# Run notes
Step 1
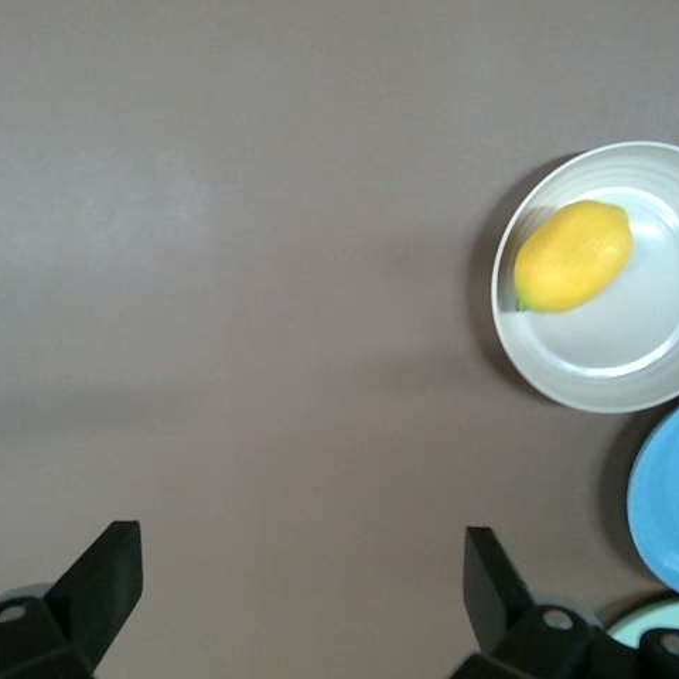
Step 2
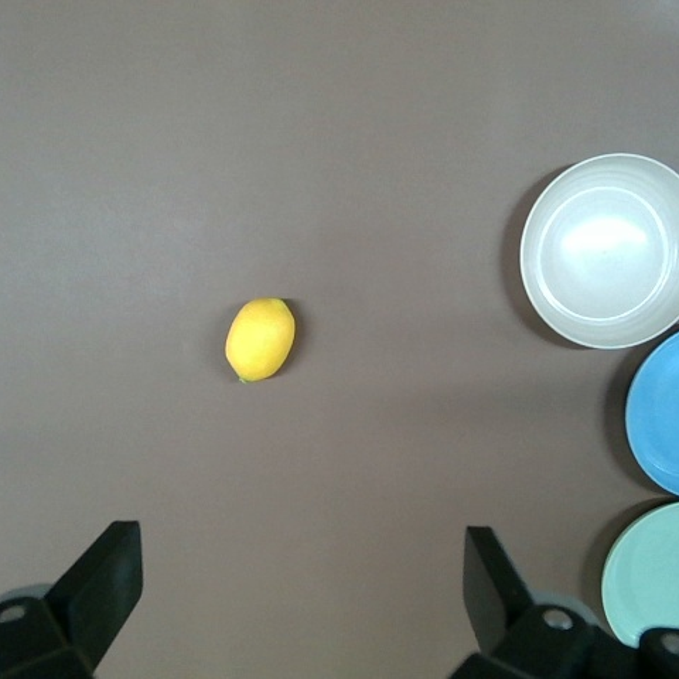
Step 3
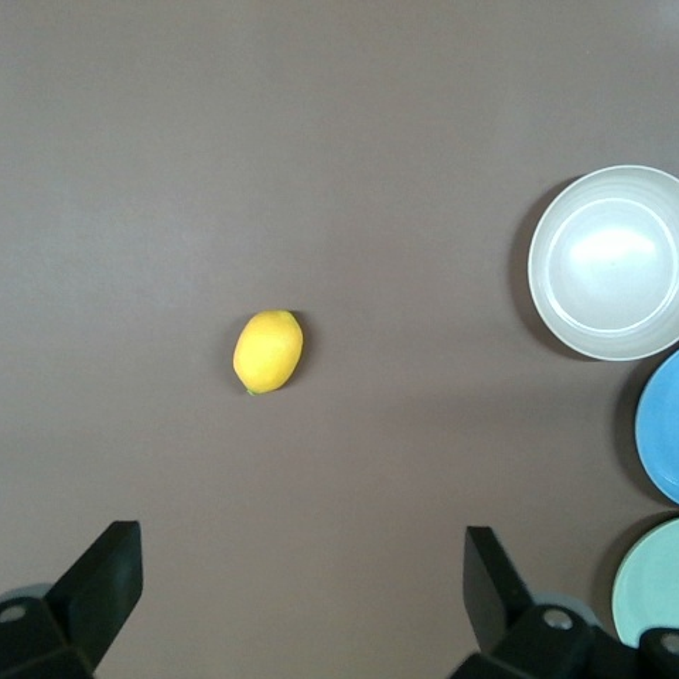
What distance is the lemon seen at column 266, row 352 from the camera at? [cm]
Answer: 52.9 centimetres.
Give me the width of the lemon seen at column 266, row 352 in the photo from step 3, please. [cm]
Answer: 6.8 centimetres.
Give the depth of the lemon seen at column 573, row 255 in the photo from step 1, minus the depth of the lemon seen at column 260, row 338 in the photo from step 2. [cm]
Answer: -16.9 centimetres.
